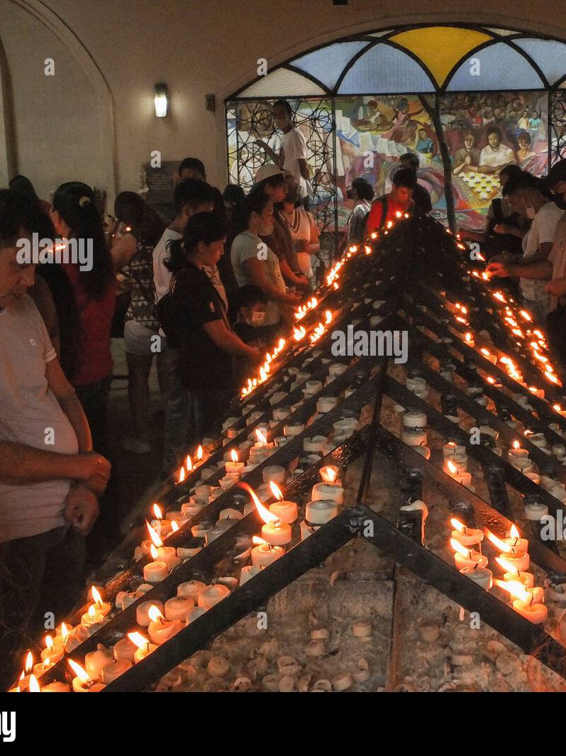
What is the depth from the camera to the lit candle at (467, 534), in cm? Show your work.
Edge pixels: (450, 521), (483, 538)
Physical span across the view ≈ 7.6 cm
Span in the image = √((483 - 450)² + (538 - 521)²) = 37 px
Focal length ≈ 940 px
Depth = focal length · physical span / span in the image = 940 · 7.6 / 37 = 193.1 cm
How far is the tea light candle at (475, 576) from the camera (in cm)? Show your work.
Edge pixels: (461, 570), (489, 589)
Physical span across the view ≈ 6.1 cm
Span in the image = √((489 - 461)² + (589 - 570)²) = 34 px
Depth = focal length · physical span / span in the image = 940 · 6.1 / 34 = 168.6 cm
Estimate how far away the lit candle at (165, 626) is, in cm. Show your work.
Edge pixels: (149, 609), (182, 628)
Physical span across the view ≈ 7.2 cm
Span in the image = √((182 - 149)² + (628 - 609)²) = 38 px
Depth = focal length · physical span / span in the image = 940 · 7.2 / 38 = 178.1 cm
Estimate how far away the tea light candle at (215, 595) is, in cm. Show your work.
Edge pixels: (197, 606), (226, 586)
Physical span across the view ≈ 6.8 cm
Span in the image = √((226 - 197)² + (606 - 586)²) = 35 px
Depth = focal length · physical span / span in the image = 940 · 6.8 / 35 = 182.6 cm
